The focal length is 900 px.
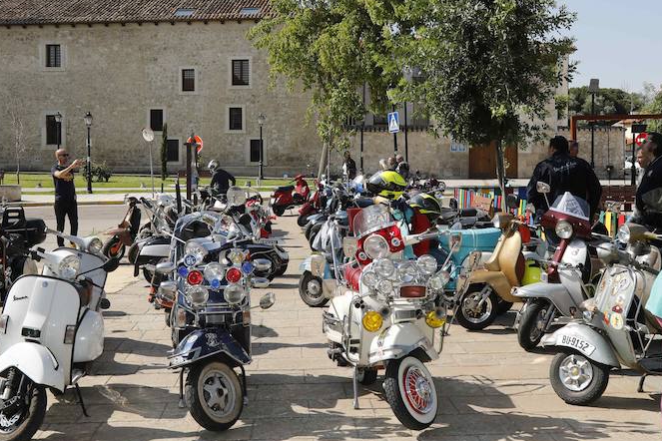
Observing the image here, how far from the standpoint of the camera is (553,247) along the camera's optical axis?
865 cm

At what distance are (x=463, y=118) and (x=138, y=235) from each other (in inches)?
234

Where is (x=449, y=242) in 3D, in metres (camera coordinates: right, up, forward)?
(1.10, -0.20, 8.50)

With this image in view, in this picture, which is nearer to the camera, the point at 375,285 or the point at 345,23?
the point at 375,285

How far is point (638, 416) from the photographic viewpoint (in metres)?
6.18

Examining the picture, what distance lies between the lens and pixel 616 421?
19.9 ft

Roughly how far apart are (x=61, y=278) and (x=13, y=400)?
98 cm

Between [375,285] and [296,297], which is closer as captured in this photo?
[375,285]

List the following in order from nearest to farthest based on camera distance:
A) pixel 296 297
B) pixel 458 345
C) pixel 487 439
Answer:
pixel 487 439 → pixel 458 345 → pixel 296 297

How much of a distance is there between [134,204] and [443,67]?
5.66 m

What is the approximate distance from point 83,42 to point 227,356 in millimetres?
49992

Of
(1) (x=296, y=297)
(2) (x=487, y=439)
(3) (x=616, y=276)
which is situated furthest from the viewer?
(1) (x=296, y=297)

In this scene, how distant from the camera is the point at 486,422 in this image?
602cm

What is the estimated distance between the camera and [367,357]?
597cm

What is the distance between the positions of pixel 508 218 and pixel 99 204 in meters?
23.5

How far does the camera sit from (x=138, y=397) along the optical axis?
6.59 metres

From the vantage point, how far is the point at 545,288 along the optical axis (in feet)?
24.7

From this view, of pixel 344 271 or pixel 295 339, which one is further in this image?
pixel 295 339

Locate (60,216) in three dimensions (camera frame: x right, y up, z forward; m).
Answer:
(-4.11, 0.07, 13.53)

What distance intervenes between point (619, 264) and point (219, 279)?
2944mm

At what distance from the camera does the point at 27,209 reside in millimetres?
27314

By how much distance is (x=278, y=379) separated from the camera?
7.08 meters

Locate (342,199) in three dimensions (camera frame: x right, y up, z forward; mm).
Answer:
(179, 343, 14109)
